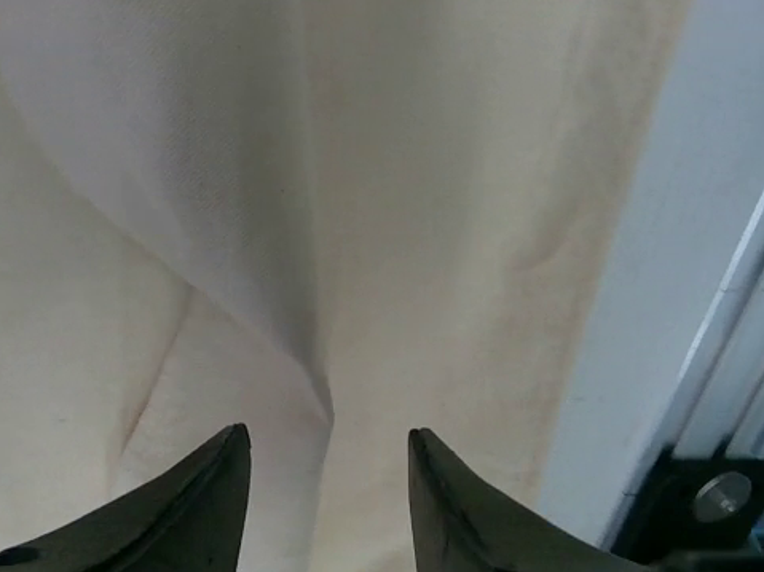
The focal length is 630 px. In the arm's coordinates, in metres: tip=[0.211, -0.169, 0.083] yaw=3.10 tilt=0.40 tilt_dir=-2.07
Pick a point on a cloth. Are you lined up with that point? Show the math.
Cloth: at (158, 211)
Where the gripper would land: (303, 317)
Error right in the image ≈ -0.041 m
Error up in the image ≈ 0.038 m
Image right, in the arm's axes = (cos(yaw), sin(yaw)) = (cos(3.10), sin(3.10)) = (-0.999, 0.042)
Image up, in the arm's axes = (-sin(yaw), cos(yaw)) = (-0.042, -0.999)
Move = error right × image right + error up × image up = -0.041 × (-0.999, 0.042) + 0.038 × (-0.042, -0.999) = (0.039, -0.040) m
Goal = tip + move = (0.211, -0.169) + (0.039, -0.040) = (0.250, -0.209) m
Distance to move = √(0.039² + (-0.040)²) = 0.056 m
Lined up (within 0.02 m)? 0.056 ≥ 0.02, so no
